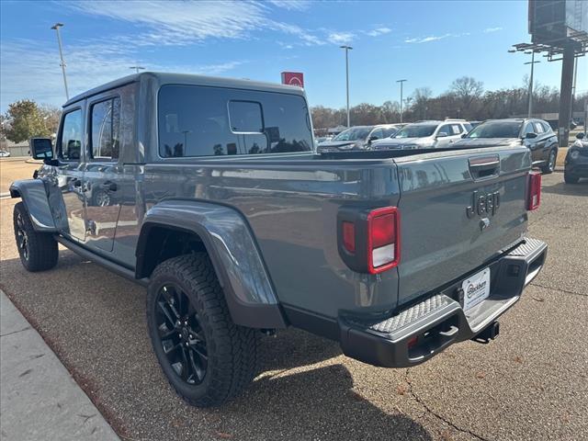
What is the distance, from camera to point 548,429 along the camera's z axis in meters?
2.25

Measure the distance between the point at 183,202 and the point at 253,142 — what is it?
44.7 inches

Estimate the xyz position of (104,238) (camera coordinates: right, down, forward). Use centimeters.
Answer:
(-155, 15, 357)

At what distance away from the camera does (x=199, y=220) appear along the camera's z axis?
7.57ft

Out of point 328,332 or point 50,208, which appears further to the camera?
point 50,208

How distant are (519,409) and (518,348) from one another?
2.43 ft

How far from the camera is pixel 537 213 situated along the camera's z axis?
7547mm

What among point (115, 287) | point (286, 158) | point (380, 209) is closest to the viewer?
point (380, 209)

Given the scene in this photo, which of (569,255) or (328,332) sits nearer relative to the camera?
(328,332)

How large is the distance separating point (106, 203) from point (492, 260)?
2794 mm

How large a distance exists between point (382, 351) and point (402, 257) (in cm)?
42

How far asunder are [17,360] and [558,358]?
12.5 feet

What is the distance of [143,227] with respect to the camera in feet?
9.02

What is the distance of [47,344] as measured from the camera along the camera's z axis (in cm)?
342

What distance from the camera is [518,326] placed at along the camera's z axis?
3.39 metres

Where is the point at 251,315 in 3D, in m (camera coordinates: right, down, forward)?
(-0.21, 0.47, 2.17)

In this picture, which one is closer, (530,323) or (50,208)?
(530,323)

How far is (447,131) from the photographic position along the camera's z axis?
1541 cm

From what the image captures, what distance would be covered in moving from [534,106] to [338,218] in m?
81.1

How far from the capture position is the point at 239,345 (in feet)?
7.75

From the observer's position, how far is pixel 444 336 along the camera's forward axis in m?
1.95

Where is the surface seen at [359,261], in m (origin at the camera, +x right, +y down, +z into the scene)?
(0.27, 0.17, 1.76)

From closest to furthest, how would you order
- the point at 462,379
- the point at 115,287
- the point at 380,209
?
the point at 380,209 < the point at 462,379 < the point at 115,287
